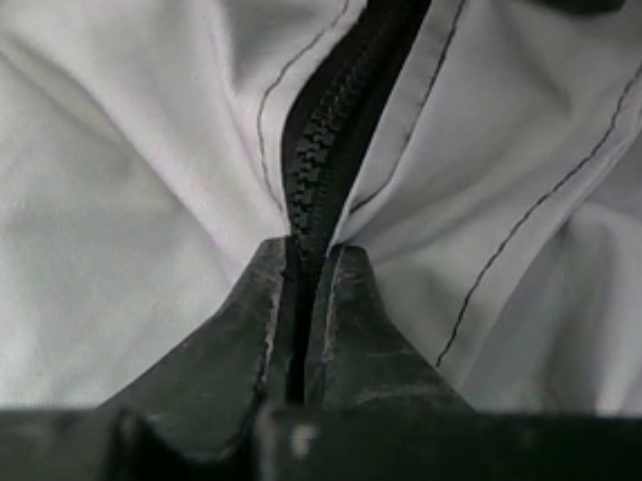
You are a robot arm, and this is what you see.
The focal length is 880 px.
[request] How far back from the lens is pixel (529, 86) in centimeters?
[reply] approx. 16.8 cm
[request] Measure how far pixel (529, 86) and the closed zipper @ (334, 104) are from each other. Measure in centimeters.
[reply] approx. 4.0 cm
[request] Check if pixel (450, 57) is closer to camera than pixel (403, 361).
[reply] no
[request] Need depth of the closed zipper @ (334, 104) from the camera. Measure in centimeters.
[reply] approx. 15.6 cm
[request] Estimate the distance that separates pixel (403, 361) and pixel (155, 133). Measure in centimeters.
[reply] approx. 9.4 cm
[request] Estimate the true distance between pixel (450, 57) and pixel (27, 97). Measure in centimeters.
[reply] approx. 8.5 cm
[request] Report the depth value at pixel (21, 151). Measure in centimeters.
[reply] approx. 17.3 cm
[request] Report the depth value at pixel (27, 97). Measure in centimeters.
[reply] approx. 17.7 cm
